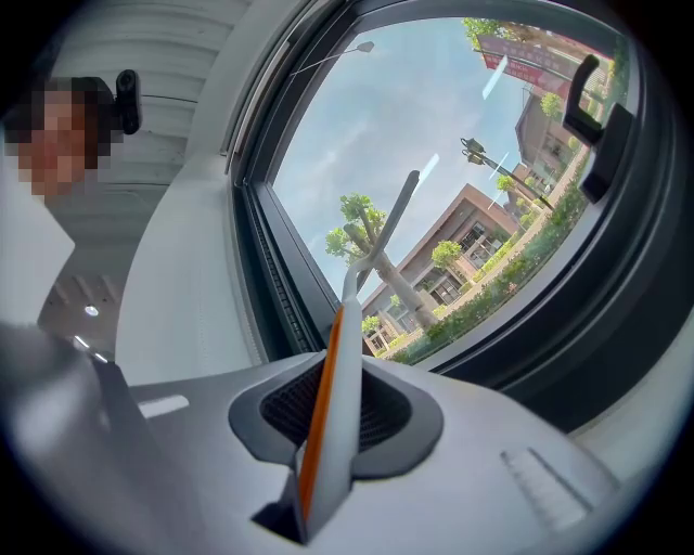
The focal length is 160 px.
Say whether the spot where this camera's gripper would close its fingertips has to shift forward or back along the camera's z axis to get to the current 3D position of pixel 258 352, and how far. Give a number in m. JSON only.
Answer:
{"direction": "forward", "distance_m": 0.138}

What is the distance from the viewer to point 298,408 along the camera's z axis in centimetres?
7.4

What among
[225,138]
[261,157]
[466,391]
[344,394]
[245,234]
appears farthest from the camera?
[225,138]

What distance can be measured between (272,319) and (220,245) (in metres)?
0.25

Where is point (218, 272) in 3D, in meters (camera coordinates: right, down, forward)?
(-0.269, -0.001, 0.306)

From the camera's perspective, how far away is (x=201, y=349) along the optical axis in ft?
0.64

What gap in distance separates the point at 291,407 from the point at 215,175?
0.93 m

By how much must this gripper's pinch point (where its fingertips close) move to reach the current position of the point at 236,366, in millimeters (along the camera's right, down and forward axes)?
(-160, 95, 105)

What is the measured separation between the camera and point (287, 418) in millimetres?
65

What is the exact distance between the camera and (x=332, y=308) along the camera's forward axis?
29.6 centimetres

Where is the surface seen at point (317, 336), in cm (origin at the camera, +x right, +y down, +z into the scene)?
(-3.9, 9.8, 24.1)

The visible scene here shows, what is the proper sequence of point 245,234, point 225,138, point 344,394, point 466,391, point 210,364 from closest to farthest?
1. point 466,391
2. point 344,394
3. point 210,364
4. point 245,234
5. point 225,138

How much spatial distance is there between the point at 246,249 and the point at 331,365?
37.8cm

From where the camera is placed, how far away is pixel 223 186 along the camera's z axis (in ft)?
1.79

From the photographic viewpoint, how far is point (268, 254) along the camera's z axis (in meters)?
0.33

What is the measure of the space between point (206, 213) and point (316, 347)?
1.672 ft

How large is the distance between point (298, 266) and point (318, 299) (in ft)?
0.29

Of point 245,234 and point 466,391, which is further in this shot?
point 245,234

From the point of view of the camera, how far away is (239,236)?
15.51 inches

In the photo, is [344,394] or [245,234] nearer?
[344,394]

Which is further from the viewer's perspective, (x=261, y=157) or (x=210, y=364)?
(x=261, y=157)

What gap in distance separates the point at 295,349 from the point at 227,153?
1.30 metres

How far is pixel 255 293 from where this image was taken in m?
0.30

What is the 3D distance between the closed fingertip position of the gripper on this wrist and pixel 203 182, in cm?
80.3

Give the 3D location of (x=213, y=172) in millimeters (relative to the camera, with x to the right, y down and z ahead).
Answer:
(-617, -479, 585)

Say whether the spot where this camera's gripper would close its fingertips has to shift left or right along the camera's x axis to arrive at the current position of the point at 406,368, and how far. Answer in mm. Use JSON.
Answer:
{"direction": "right", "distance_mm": 41}

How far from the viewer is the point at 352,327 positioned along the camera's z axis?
105 mm
